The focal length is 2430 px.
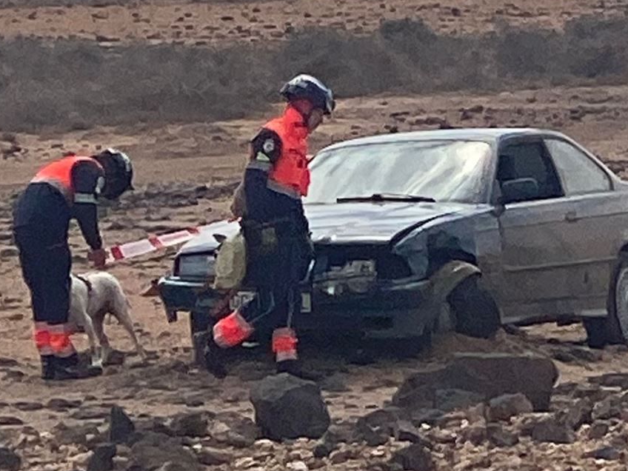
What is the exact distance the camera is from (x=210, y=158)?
30.0m

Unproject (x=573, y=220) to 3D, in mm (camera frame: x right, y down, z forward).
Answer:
(1659, -97, 15486)

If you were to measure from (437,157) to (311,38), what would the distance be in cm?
2436

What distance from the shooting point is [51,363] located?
14.7m

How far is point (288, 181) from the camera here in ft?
45.5

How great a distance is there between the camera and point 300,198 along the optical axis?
45.9ft

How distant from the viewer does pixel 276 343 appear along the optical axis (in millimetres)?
13900

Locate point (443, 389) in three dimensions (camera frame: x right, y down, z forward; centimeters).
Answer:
(64, 76, 1203)

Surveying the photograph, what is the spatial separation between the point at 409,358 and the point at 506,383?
243 centimetres

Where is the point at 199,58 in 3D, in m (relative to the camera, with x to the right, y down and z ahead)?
(-1.79, -2.76, 38.03)

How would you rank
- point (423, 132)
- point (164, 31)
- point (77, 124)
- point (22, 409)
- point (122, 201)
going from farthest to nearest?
point (164, 31), point (77, 124), point (122, 201), point (423, 132), point (22, 409)

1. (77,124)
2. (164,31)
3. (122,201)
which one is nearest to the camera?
(122,201)

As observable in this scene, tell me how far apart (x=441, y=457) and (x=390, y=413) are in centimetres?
95

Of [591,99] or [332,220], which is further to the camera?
[591,99]

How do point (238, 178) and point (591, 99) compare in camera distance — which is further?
point (591, 99)

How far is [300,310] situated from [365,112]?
20662mm

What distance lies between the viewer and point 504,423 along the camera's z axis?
1110cm

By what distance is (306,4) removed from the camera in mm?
49944

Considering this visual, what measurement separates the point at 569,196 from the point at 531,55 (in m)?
25.3

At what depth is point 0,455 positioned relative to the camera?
1070 cm

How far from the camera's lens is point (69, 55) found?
38209mm

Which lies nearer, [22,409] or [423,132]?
[22,409]

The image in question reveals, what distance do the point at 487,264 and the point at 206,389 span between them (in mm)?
1938
